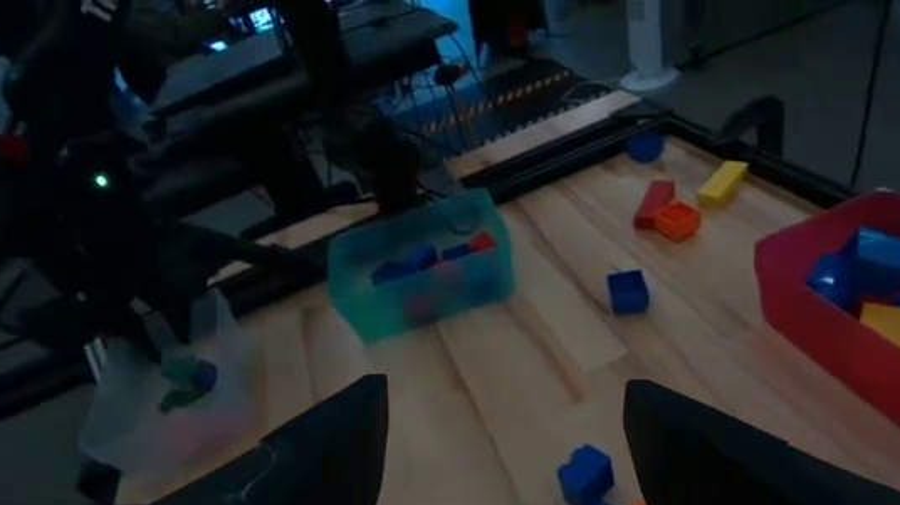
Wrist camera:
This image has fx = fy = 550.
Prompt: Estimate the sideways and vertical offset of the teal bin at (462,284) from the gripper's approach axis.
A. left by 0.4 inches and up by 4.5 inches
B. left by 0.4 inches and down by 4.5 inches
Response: B

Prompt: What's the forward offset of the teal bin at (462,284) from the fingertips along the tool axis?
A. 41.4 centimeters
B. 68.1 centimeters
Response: A

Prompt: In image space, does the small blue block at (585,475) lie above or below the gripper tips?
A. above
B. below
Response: B

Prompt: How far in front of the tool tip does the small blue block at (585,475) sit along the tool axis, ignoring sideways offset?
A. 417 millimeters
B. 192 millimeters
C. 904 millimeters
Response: B

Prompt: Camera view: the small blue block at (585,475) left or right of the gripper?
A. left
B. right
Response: B

